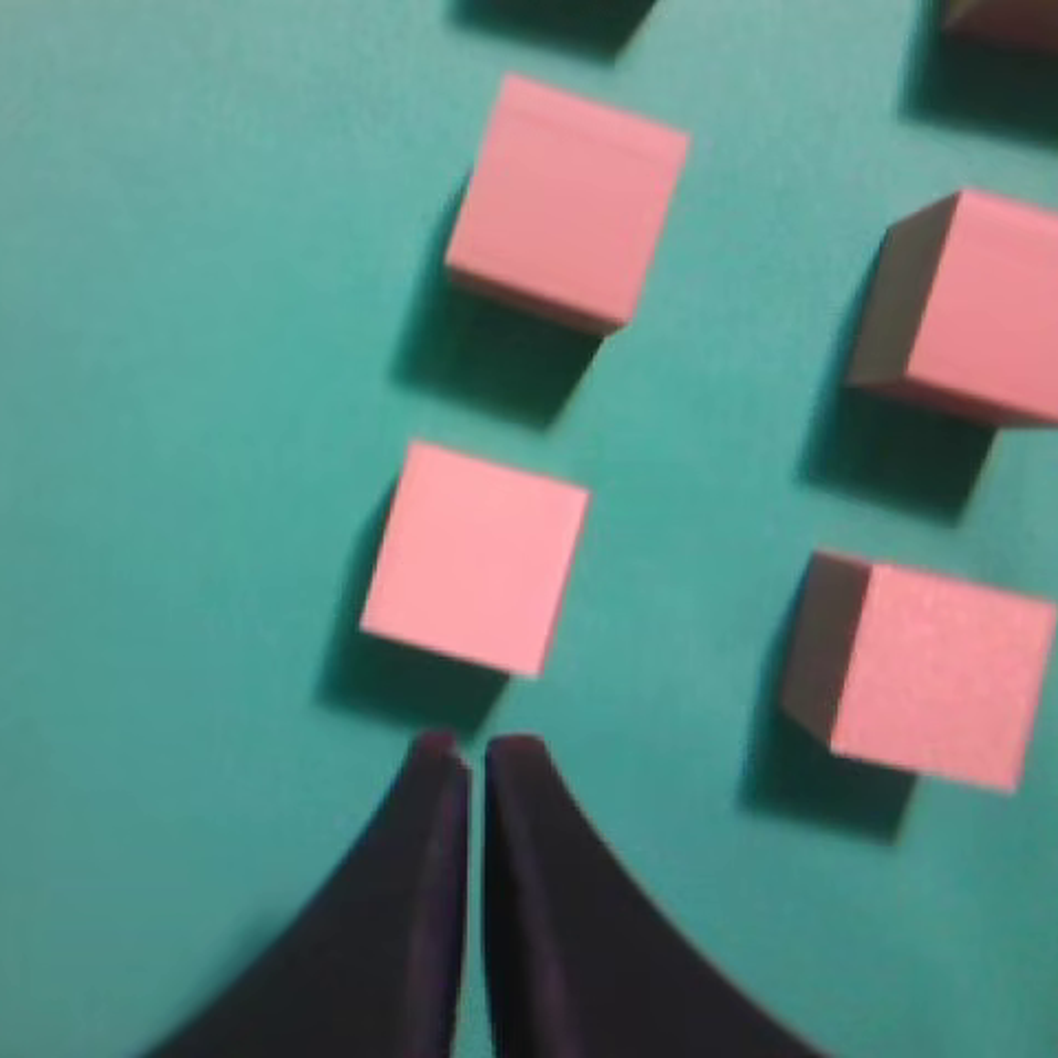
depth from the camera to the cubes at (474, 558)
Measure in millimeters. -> about 168 millimeters
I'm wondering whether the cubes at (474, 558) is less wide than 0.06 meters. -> yes
